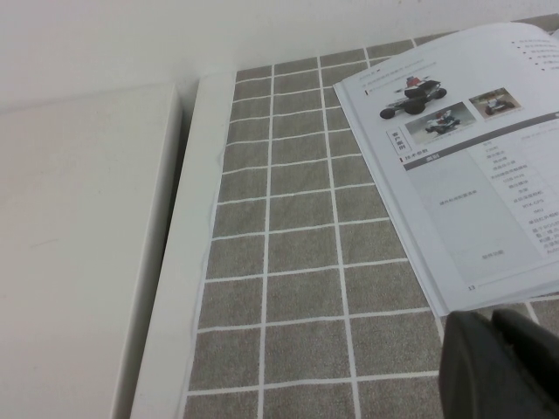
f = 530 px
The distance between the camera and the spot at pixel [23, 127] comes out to 57.6cm.
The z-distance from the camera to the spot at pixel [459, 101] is 42.9cm.
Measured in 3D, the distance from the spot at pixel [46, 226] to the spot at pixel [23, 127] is 19.4cm.
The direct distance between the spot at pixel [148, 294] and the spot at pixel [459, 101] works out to 28.6cm.
